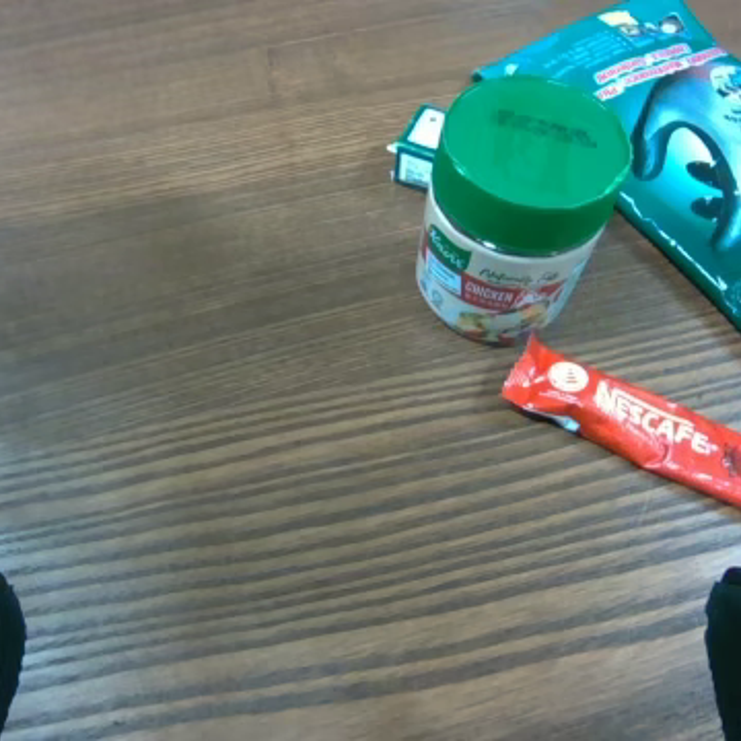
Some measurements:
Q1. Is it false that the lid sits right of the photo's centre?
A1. No.

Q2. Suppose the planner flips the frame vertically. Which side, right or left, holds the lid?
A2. Right.

